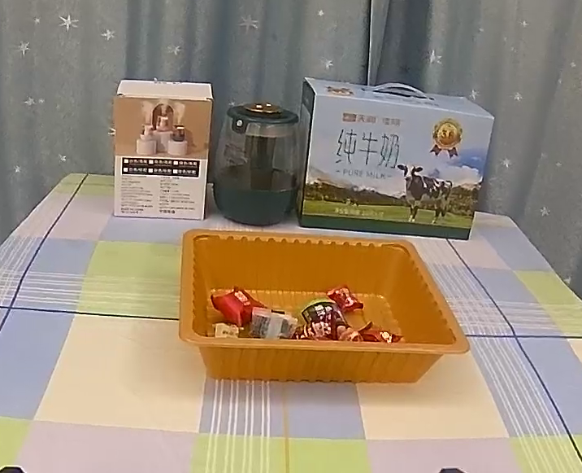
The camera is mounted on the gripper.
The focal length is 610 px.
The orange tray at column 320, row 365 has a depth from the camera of 56.5 centimeters.
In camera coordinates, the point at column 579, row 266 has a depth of 123.7 centimeters.
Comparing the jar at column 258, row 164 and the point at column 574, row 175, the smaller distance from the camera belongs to the jar at column 258, row 164.
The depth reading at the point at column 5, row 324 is 59.9 centimeters.
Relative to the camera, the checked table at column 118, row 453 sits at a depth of 46.3 centimeters.
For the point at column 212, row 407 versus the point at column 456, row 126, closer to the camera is the point at column 212, row 407.
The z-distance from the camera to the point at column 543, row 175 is 114.2 centimeters.
